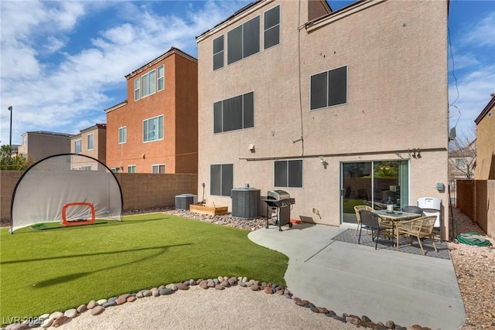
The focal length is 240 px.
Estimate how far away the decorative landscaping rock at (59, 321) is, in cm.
292.4
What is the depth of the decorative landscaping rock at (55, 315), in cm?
302.9
